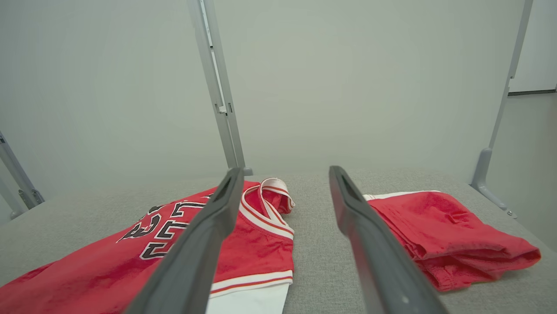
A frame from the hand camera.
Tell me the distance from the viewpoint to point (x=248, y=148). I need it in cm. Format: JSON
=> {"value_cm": 85.9}
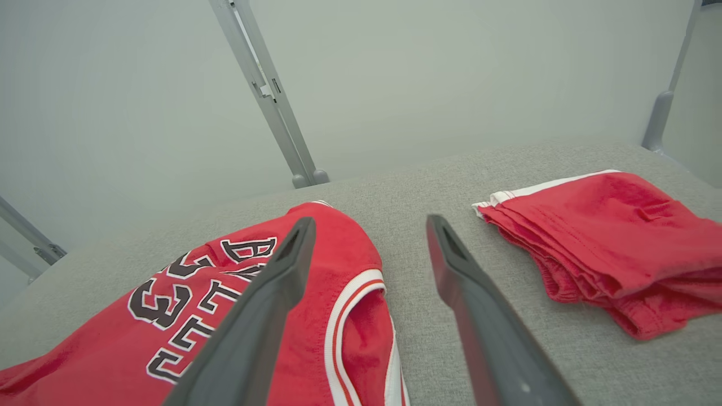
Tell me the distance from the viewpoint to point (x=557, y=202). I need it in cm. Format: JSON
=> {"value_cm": 24.0}
